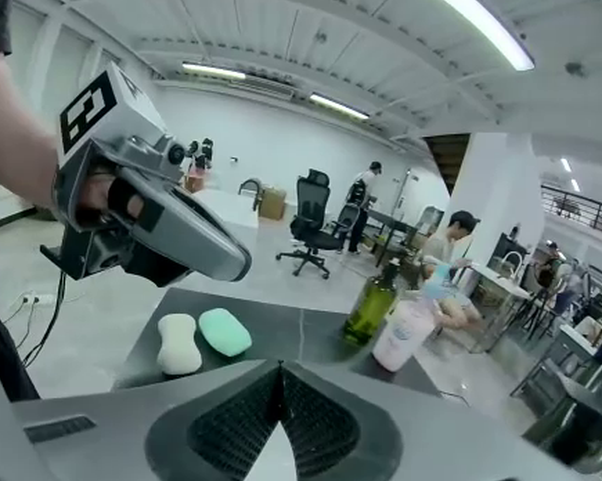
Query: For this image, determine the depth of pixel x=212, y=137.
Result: It's about 4.39 m away.
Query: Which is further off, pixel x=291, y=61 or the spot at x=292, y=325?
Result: Pixel x=291, y=61 is the farther one.
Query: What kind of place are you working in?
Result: A large indoor workshop or lab
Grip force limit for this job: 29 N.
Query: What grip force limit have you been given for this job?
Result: 29 N
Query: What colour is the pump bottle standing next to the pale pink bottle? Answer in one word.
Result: Green
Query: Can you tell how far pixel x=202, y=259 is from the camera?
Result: I'd estimate 0.12 m.
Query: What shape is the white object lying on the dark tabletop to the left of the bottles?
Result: It is a rounded, elongated shape that narrows slightly in the middle.
